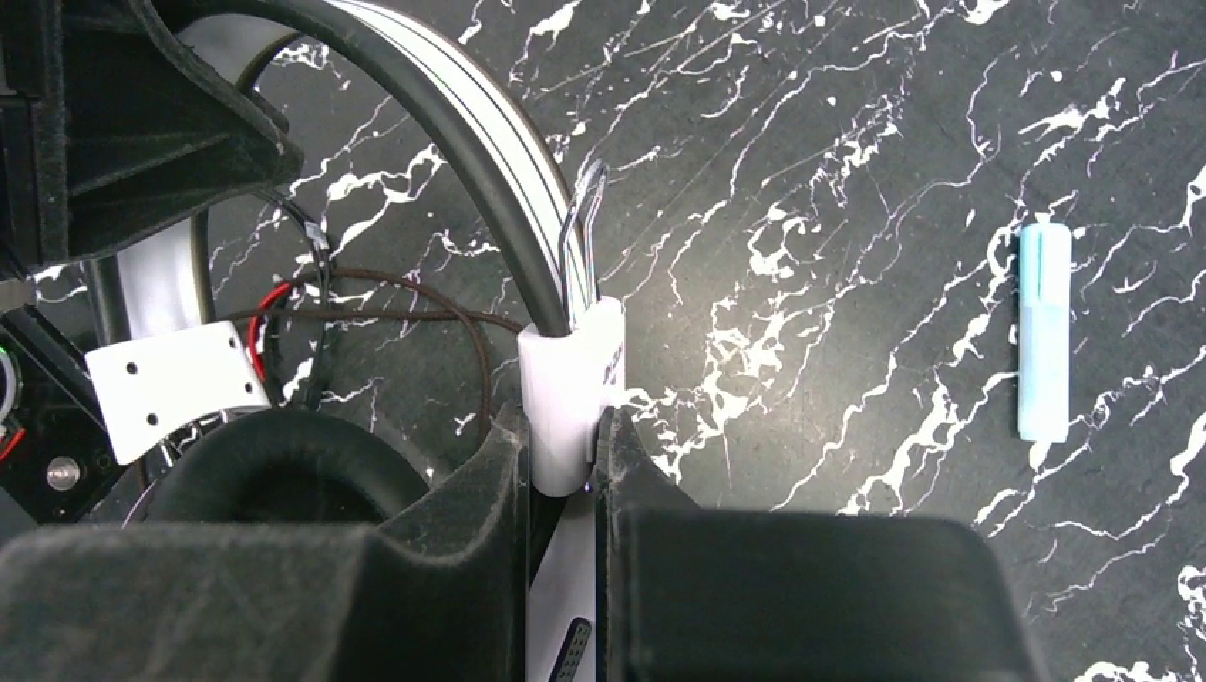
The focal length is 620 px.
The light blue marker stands 1.7 centimetres high.
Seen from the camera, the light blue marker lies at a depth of 32.6 centimetres.
